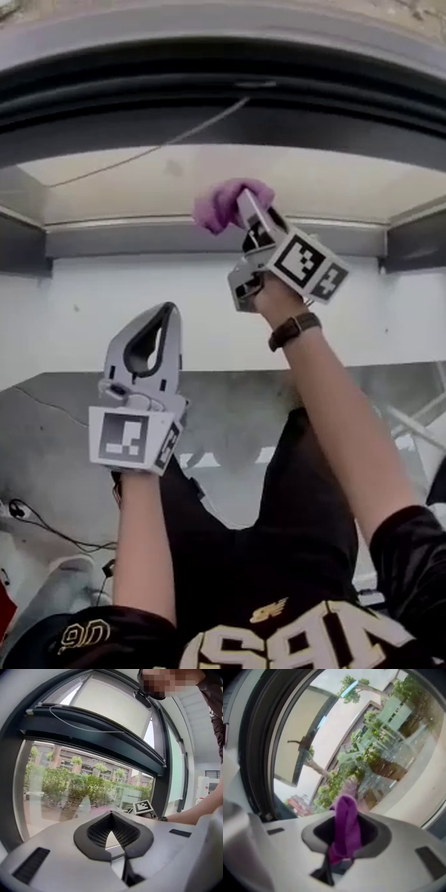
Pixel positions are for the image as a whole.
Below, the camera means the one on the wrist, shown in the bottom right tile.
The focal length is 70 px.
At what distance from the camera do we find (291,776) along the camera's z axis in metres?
0.57

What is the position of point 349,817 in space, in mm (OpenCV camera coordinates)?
(20, 52, 83)

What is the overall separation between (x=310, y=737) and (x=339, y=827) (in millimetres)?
517

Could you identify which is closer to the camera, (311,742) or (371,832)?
(371,832)

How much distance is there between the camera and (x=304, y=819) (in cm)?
7.3

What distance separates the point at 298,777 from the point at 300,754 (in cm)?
22.6

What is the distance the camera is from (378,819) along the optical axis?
59 millimetres

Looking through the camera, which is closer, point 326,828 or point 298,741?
point 326,828

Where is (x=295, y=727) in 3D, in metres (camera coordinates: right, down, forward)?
(-0.292, -0.365, 0.362)

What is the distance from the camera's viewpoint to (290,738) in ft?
1.32

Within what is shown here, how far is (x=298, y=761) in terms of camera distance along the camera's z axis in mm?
496

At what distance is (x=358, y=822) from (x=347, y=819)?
2.0cm

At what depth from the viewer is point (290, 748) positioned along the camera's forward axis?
440mm

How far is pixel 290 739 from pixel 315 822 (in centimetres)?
57.5

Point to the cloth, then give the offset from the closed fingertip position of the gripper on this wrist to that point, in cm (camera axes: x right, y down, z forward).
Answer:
(346, 823), offset (0.5, 1.0, -2.6)

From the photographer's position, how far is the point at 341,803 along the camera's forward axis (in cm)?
9.0

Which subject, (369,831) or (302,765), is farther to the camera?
(302,765)

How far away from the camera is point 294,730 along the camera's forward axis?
0.38 meters

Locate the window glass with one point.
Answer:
(388, 752)
